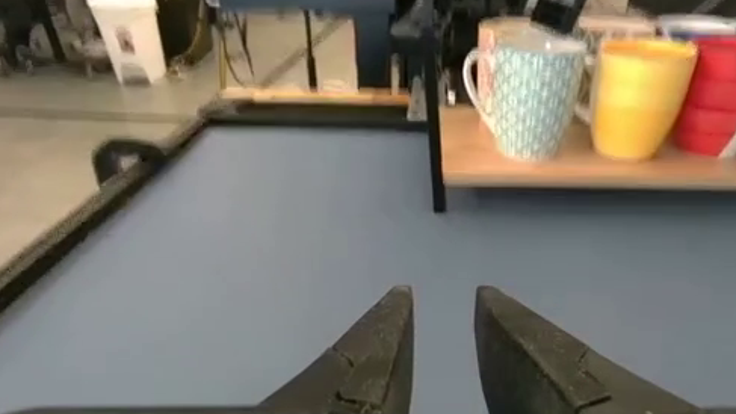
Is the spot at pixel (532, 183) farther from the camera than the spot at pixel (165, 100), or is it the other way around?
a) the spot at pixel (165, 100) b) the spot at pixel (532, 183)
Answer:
a
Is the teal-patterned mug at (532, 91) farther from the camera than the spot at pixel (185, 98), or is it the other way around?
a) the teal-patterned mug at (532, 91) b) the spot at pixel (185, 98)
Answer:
b
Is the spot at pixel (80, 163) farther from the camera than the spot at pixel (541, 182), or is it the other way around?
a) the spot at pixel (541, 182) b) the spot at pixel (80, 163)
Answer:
b
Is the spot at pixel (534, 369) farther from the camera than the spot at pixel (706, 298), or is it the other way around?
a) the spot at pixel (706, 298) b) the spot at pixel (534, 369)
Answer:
a
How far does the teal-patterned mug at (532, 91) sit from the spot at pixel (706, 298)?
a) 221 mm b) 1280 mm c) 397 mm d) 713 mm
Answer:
a
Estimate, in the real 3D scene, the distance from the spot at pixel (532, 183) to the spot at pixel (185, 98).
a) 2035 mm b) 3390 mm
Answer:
b
